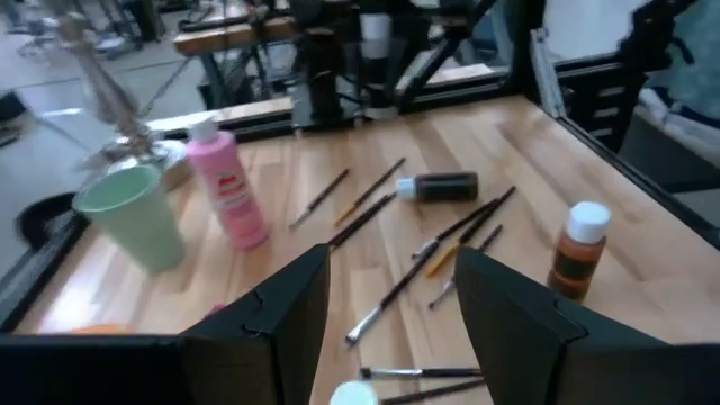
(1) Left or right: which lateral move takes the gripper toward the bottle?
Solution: Left
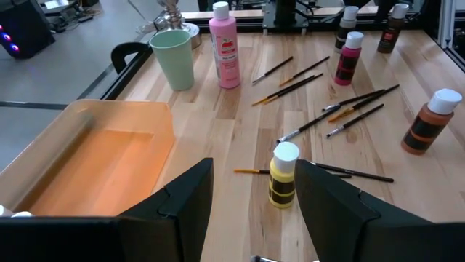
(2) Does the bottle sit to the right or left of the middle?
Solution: Right
